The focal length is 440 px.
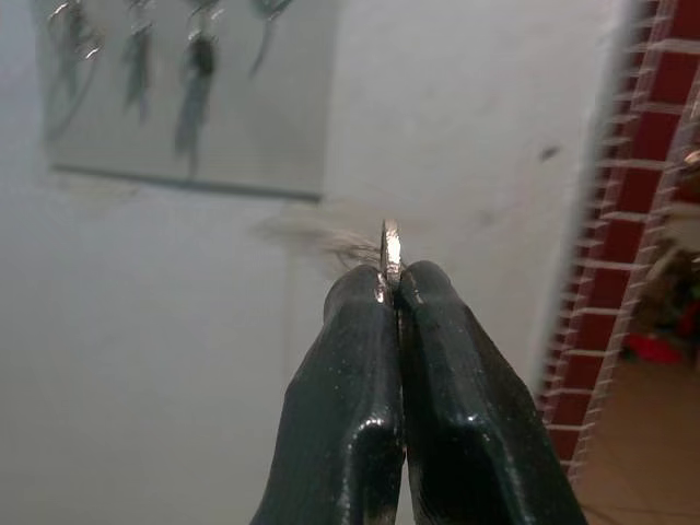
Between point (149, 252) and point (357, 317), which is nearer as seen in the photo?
point (357, 317)

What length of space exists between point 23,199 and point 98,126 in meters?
0.134

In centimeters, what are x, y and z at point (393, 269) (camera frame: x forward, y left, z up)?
(9.6, -0.9, -0.2)

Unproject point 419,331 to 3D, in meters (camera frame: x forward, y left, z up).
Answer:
(0.071, -0.011, -0.012)

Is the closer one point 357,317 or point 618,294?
point 357,317

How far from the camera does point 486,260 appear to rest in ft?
1.646

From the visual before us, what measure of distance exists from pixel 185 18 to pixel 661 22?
44.3 cm

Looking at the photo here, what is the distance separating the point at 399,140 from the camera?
46.6 centimetres

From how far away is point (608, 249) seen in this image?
46.3 cm

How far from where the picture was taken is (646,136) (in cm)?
42.9

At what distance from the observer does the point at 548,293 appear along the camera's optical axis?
51.0cm

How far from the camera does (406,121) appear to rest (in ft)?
1.511

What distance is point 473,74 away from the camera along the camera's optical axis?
44.5 centimetres

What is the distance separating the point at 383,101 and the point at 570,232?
248 mm

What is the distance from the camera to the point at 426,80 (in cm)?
44.8

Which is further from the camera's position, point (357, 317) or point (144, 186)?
point (144, 186)

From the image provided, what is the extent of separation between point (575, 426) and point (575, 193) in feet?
0.909
